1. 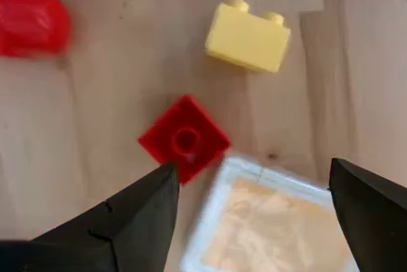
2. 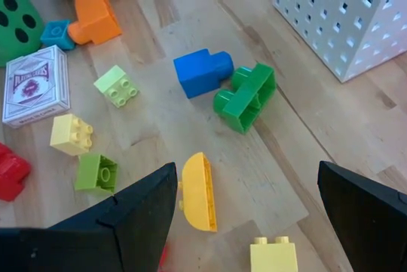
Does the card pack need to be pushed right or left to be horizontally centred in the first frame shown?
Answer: left
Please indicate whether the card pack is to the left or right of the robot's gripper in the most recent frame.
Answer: left
